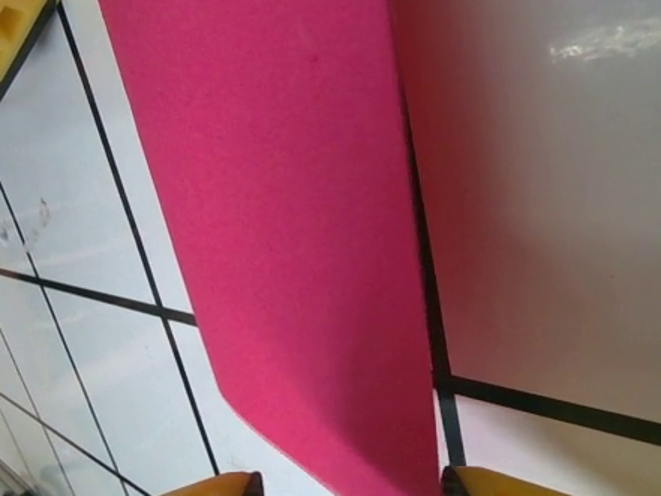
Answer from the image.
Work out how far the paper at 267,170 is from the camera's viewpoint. Looks like 108 mm.
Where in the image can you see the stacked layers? This photo doesn't show any stacked layers.
